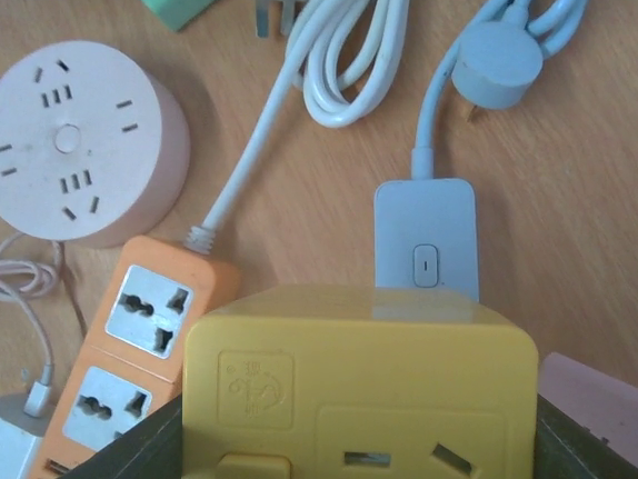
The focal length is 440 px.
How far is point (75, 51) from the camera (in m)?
0.215
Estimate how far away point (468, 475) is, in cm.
7.2
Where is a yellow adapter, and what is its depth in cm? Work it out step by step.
Pixel: (341, 403)
Endpoints: (183, 404), (535, 404)
Span in the image = 535 - 183 = 352 px
True span: about 5.8 cm
Distance from the camera = focal length * true span / span in the image = 440 * 5.8 / 352 = 7.2 cm
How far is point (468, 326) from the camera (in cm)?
7.1
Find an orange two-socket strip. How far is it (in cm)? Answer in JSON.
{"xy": [127, 372], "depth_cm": 19.5}
